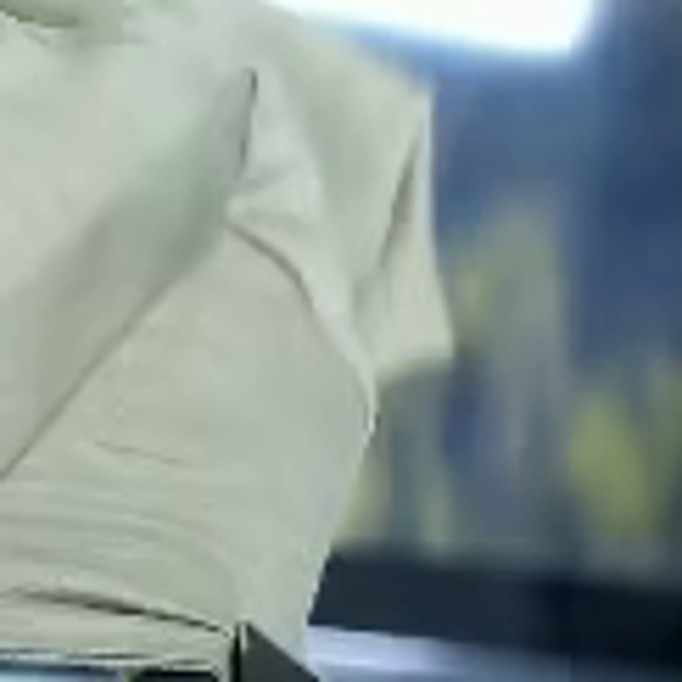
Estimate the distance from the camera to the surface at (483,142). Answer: 0.451 m.
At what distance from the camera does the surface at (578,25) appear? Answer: 0.460 m.
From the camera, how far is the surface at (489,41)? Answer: 0.452 m.
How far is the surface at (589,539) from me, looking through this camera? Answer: 0.462 m.
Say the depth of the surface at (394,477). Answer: 0.441 m.
